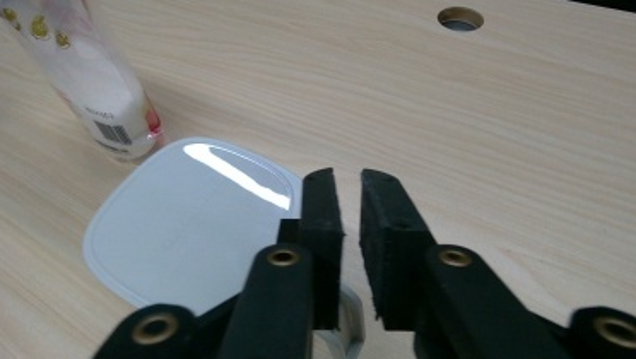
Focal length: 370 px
Distance (the surface at [325, 100], the surface at [29, 58]) (centimeters): 34.6
estimated depth of the surface at [62, 151] (centimeters): 32.7
the surface at [325, 100] observed depth (centimeters): 34.6
farther one between the surface at [113, 41] and the surface at [29, 58]: surface at [29, 58]
distance camera to the surface at [577, 231] (centimeters): 25.5
the surface at [532, 52] depth (from camera) (centimeters): 36.9
the surface at [349, 113] depth from viewpoint (centimeters): 33.3
